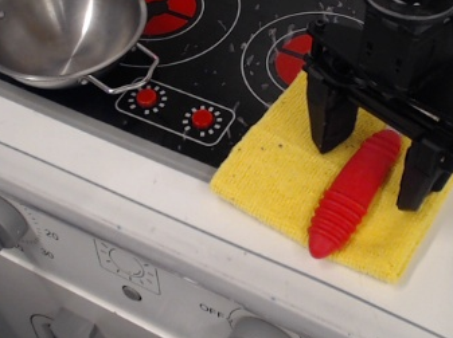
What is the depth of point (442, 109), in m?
0.356
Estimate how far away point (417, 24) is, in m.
0.339
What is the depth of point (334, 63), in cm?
39.6
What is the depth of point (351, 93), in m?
0.396
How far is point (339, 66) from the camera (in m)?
0.398
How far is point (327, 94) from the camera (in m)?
0.395
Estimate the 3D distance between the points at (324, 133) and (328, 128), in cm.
0.3
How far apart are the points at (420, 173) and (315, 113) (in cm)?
6.4
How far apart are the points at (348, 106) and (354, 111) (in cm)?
0.9
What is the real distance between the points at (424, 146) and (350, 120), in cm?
7.0
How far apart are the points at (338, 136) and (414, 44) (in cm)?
9.4
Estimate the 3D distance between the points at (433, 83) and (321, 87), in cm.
5.5
